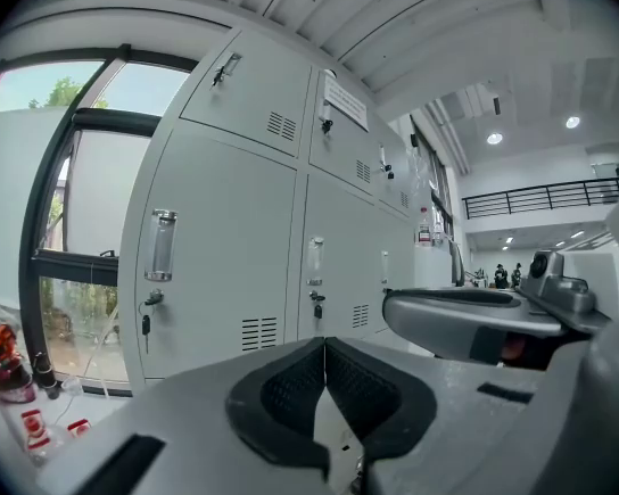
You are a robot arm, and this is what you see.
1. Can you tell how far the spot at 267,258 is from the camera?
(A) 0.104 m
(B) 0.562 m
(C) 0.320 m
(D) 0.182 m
(C)
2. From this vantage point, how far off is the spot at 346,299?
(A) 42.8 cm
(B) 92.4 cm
(A)
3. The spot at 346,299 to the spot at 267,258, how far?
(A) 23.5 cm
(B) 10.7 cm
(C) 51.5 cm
(A)
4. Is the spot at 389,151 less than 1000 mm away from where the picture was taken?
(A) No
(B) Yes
(B)
